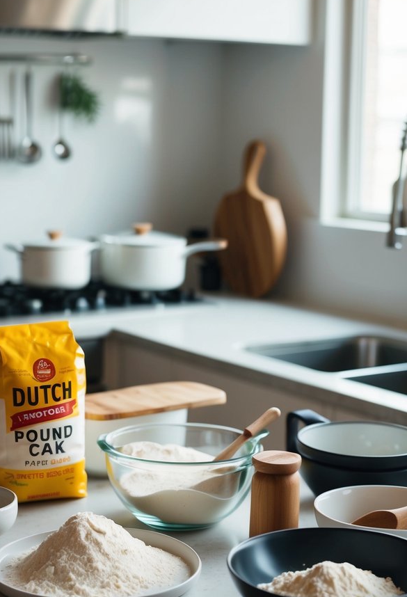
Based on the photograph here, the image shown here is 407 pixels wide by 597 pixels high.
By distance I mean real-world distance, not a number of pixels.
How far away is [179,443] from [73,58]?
2.00 m

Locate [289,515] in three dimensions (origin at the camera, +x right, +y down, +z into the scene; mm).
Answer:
(102, 257, 1134)

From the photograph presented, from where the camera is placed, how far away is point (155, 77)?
10.9 feet

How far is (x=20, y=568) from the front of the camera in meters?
1.07

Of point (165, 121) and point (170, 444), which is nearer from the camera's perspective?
point (170, 444)

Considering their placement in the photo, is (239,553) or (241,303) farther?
(241,303)

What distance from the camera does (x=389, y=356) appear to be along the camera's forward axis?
2607 millimetres

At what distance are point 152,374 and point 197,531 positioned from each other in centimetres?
133

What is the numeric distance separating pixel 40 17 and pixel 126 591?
1.90m

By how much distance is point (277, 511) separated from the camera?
1131 mm

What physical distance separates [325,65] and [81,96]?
0.80 meters

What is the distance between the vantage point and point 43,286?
9.14 ft

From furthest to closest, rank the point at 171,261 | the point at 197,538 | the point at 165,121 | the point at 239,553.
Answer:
1. the point at 165,121
2. the point at 171,261
3. the point at 197,538
4. the point at 239,553

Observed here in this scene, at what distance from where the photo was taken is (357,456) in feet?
4.09

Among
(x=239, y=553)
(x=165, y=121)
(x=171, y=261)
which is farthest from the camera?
(x=165, y=121)

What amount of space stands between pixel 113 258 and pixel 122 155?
1.84 feet

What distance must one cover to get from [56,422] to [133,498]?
0.53 feet

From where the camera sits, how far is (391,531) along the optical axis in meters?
1.06

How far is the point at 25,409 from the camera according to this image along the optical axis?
50.0 inches

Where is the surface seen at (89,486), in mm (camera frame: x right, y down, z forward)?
(-169, 277, 1402)

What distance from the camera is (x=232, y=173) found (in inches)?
136

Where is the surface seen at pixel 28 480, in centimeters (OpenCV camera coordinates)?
(-24, 25, 129)

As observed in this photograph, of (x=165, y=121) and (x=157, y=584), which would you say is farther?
(x=165, y=121)
